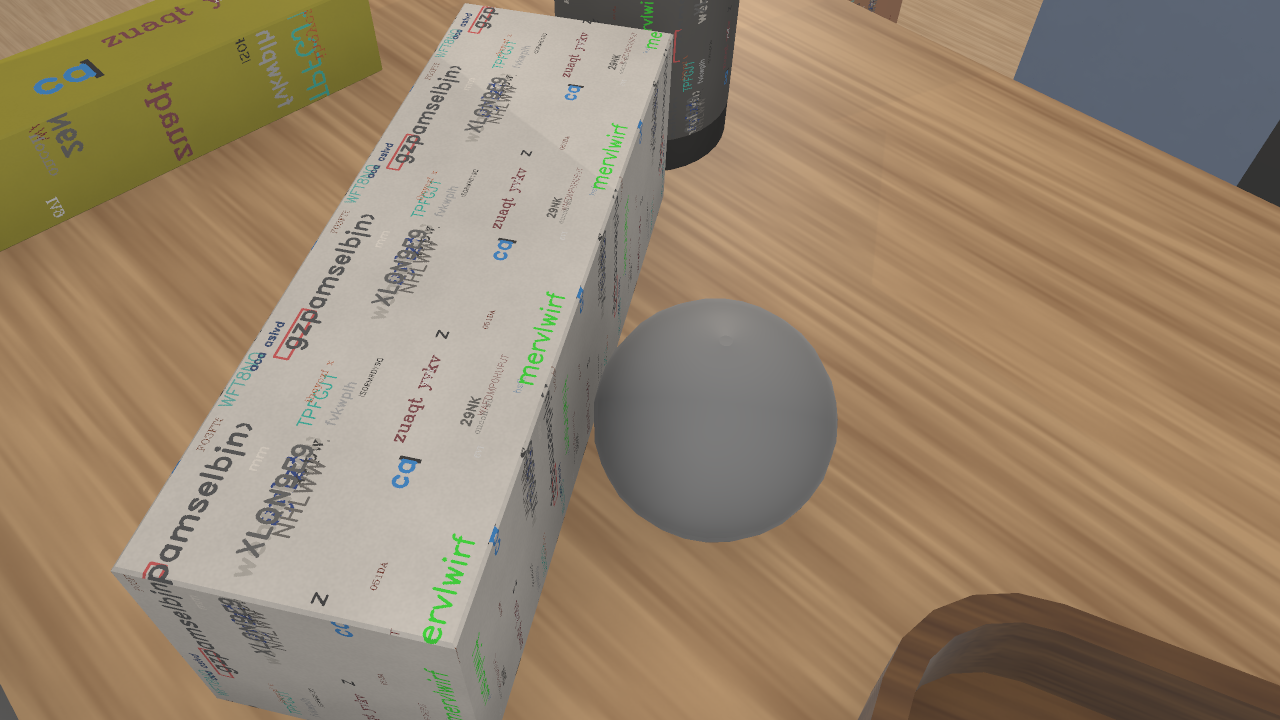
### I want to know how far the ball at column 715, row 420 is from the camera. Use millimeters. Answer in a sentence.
Along the camera's viewing axis, the ball at column 715, row 420 is 235 millimeters out.

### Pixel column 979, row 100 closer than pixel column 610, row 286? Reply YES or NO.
NO

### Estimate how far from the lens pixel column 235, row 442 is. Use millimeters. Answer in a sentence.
Pixel column 235, row 442 appears at a camera distance of 214 millimeters.

